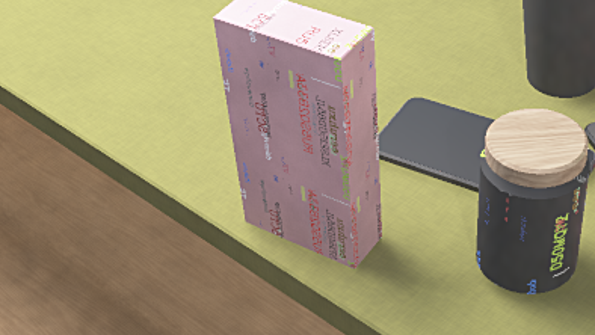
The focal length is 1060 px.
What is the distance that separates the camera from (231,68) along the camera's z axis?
2.222 ft

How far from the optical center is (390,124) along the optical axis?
2.733 ft

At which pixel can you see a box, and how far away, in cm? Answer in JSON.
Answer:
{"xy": [304, 122], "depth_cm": 66.8}

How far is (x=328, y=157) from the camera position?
0.675 metres

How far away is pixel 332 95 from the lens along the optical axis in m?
0.637

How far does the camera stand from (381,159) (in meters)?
0.812

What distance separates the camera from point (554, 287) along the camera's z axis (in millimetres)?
695
